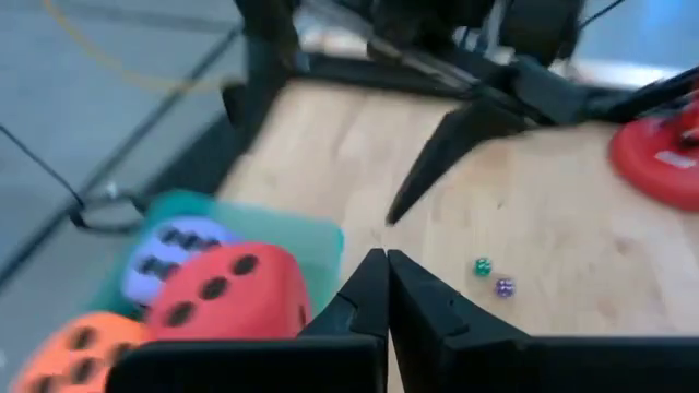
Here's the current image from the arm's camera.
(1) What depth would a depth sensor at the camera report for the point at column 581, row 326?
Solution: ~0.311 m
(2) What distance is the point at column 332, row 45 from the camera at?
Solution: ~0.585 m
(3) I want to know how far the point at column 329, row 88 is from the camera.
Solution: ~0.537 m
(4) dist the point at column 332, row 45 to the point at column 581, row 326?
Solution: ~0.518 m
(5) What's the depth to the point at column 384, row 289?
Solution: ~0.077 m
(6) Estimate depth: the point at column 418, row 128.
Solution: ~0.479 m
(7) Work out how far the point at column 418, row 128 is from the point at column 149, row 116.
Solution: ~1.770 m
